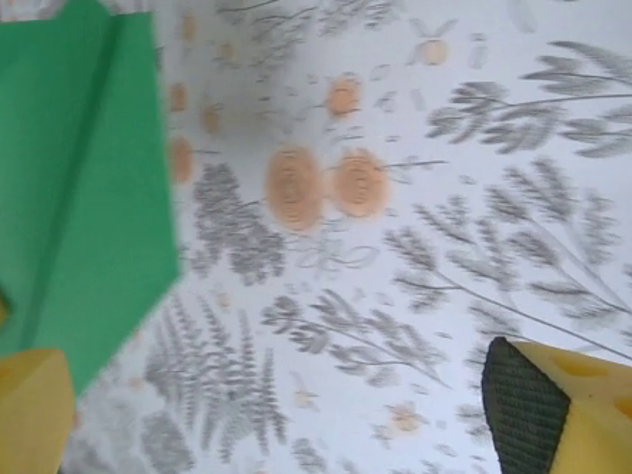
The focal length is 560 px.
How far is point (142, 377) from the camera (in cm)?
41.1
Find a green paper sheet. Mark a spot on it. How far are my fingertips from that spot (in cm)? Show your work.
Where the fingertips would meet: pixel (281, 370), depth ≈ 9.3 cm
Green paper sheet: pixel (33, 136), depth ≈ 19.7 cm
Forward = object depth − fingertip depth = 19.7 − 9.3 = 10.4 cm
Right of the fingertips ≈ -8.6 cm
Down from the fingertips ≈ -4.3 cm
Distance = √(forward² + right² + down²) = √(10.4² + (-8.6)² + (-4.3)²) = 14.2 cm
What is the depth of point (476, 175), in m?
0.20
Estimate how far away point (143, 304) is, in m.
0.21
